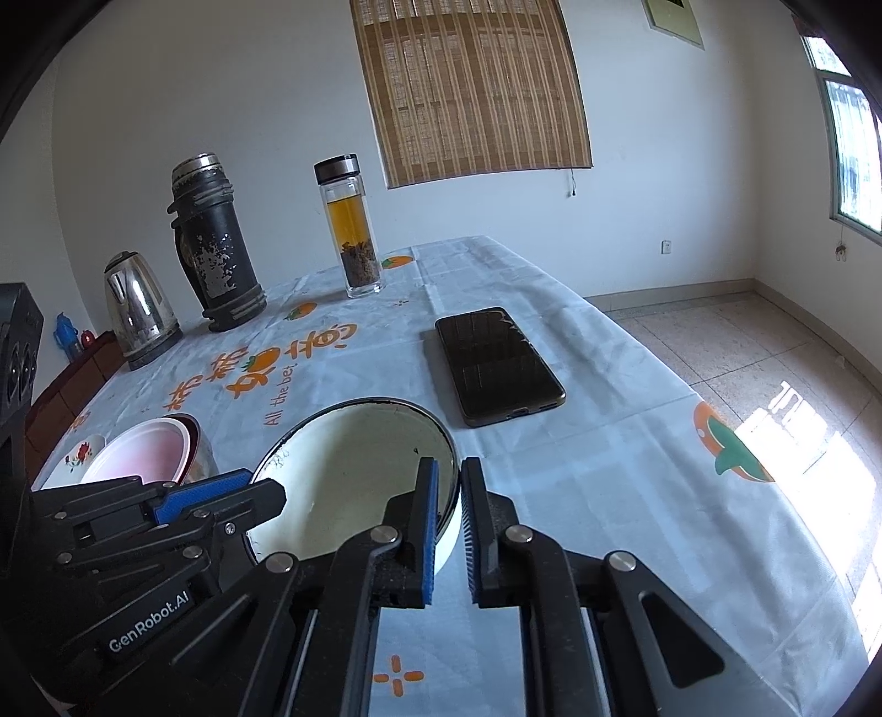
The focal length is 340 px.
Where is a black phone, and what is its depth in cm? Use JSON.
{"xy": [500, 376], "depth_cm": 26.1}
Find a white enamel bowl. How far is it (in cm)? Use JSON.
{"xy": [356, 454], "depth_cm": 17.3}
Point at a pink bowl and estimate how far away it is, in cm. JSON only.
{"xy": [157, 451], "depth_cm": 18.4}
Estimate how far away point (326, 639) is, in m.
0.04
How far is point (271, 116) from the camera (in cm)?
120.9
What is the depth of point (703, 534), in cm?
12.5
